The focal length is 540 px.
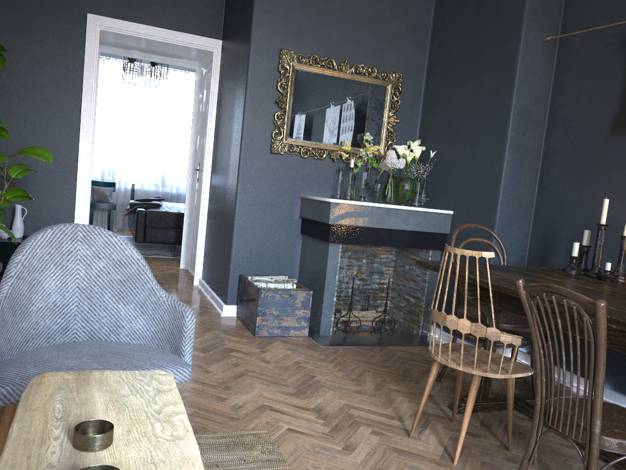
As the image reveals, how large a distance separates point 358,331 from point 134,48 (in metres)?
3.61

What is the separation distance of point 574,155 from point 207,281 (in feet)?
10.2

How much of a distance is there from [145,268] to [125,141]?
25.4 feet

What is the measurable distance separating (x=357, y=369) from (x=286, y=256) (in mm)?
1333

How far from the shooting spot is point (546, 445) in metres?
2.41

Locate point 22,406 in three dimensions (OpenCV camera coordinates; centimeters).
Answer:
(-56, 31, 105)

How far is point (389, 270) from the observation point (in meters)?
4.56

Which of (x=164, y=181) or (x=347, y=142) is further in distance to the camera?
(x=164, y=181)

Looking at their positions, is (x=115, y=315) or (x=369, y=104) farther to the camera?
(x=369, y=104)

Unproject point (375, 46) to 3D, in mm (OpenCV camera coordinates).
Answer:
(492, -1560, 4301)

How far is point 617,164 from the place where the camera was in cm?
312

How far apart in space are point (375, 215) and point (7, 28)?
3.32 metres

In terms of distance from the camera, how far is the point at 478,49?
3.88 metres

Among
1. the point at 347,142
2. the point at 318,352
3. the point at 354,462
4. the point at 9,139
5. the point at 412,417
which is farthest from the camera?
the point at 9,139

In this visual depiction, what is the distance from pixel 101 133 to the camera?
29.0ft

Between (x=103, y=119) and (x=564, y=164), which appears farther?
(x=103, y=119)

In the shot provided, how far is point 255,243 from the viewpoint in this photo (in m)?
4.16

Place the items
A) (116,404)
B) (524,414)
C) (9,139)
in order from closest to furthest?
(116,404), (524,414), (9,139)

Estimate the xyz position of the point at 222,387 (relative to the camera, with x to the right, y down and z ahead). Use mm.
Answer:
(-451, 712, 2695)

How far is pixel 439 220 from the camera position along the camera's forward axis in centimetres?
402

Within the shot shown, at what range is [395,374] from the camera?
3.17 meters

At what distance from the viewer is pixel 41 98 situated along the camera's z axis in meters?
4.51

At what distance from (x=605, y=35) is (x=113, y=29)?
148 inches
